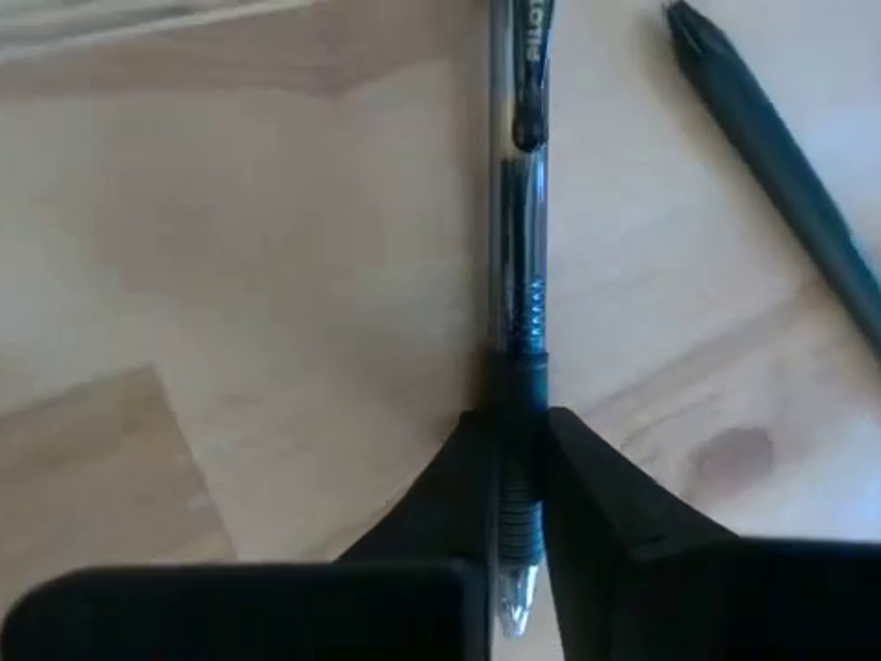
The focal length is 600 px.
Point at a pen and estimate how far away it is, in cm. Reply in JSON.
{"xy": [720, 76], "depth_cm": 11.3}
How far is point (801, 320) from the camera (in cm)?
13.6
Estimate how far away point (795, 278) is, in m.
0.13
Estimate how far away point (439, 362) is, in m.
0.10
